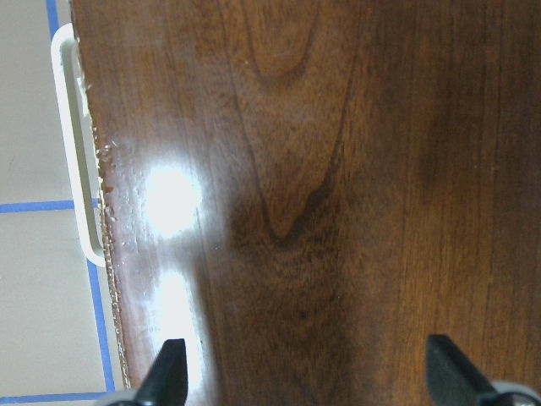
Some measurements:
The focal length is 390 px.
range to the surface at (472, 38) (centimeters):
20.7
the surface at (404, 93) camera distance (centimeters):
21.2
lens-to-surface at (352, 217) distance (centimeters):
22.4
the surface at (196, 156) depth value (centimeters):
21.7
camera range to the surface at (232, 64) (centimeters):
20.8
the surface at (454, 113) distance from lens (centimeters):
21.4
the surface at (196, 57) depth estimate (centimeters):
20.7
